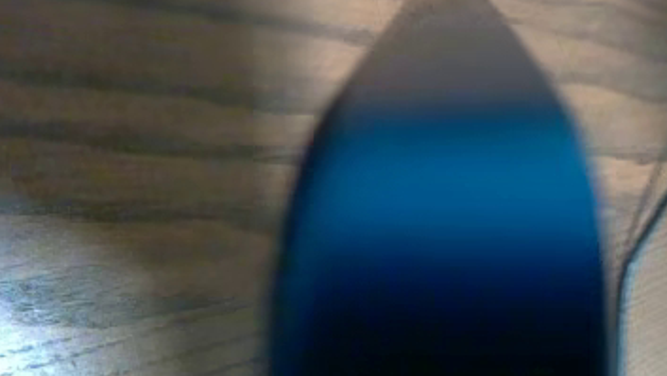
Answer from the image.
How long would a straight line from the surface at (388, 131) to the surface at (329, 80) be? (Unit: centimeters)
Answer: 2 centimeters.
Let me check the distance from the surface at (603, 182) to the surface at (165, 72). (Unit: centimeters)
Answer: 17 centimeters.
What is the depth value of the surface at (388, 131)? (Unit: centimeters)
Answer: 16 centimeters.
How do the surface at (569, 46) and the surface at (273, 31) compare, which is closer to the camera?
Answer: The surface at (273, 31).
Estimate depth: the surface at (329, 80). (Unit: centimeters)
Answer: 15 centimeters.
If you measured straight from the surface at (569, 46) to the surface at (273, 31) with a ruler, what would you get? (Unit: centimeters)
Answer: 11 centimeters.
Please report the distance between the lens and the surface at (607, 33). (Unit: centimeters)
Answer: 21 centimeters.
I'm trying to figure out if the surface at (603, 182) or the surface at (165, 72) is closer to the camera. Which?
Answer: The surface at (165, 72).
